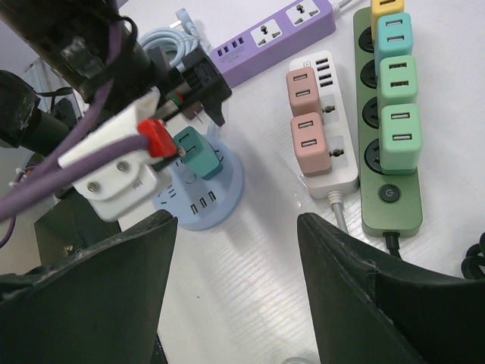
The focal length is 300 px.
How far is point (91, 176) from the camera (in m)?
0.149
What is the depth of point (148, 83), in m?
0.198
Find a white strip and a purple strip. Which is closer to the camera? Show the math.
White strip: pixel (333, 171), depth ~ 26.9 cm
Purple strip: pixel (288, 26), depth ~ 35.7 cm
Comparison: 26.9 < 35.7
Closer to the camera: white strip
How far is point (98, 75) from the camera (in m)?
0.188
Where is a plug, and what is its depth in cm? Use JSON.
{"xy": [198, 154], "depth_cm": 28.2}
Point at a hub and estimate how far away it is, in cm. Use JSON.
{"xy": [220, 205], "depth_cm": 30.5}
